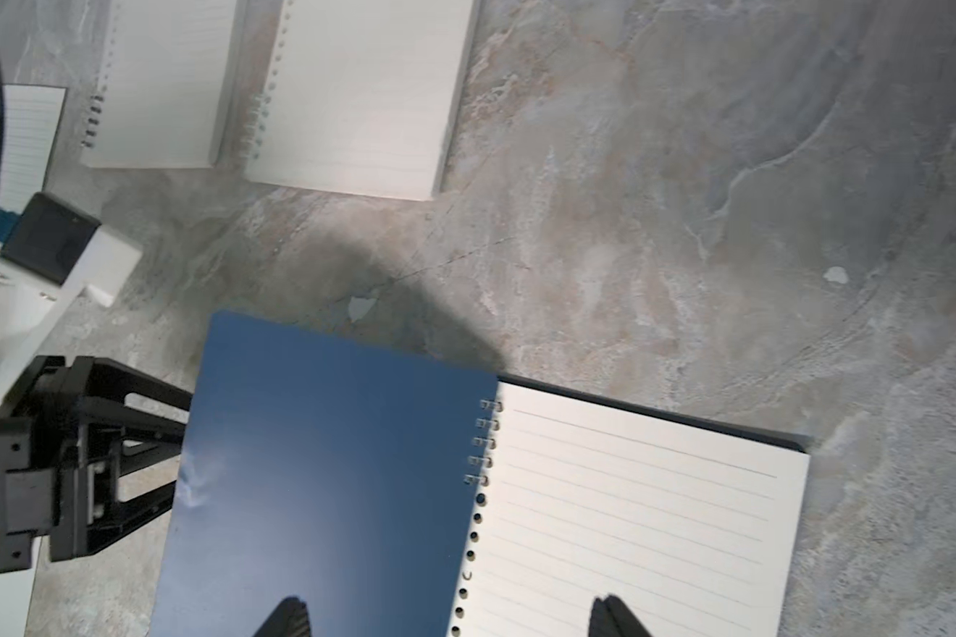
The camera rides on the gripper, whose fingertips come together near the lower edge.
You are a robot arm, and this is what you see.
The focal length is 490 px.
The fingertips would draw level with the white lined page at (641,509) after a forward move of 0.12 m.
The remaining forward travel before the fingers are even with the blue notebook at (409,491) is 0.13 m.
Laterally, the cream notebook at (351,123) lies away from the gripper tips by 0.06 m to the left.
